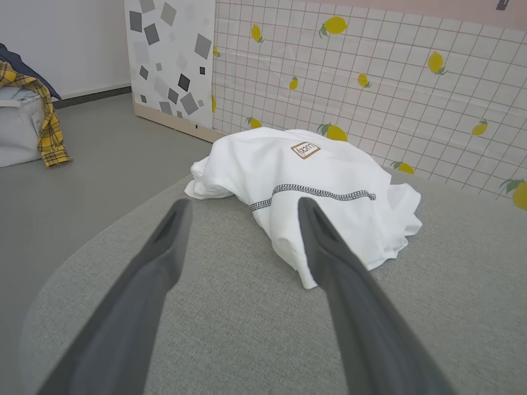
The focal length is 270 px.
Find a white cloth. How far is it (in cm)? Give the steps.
Location: (263, 159)
Edge pixels: (229, 135), (385, 259)
Apparent size = √((385 - 229)² + (259 - 135)²) = 199 px
Physical size ≈ 22.0 cm
Depth = focal length · physical size / apparent size = 270 · 22.0 / 199 = 29.8 cm
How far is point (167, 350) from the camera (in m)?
0.203
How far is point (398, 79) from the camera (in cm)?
80.1
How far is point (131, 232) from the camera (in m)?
0.311
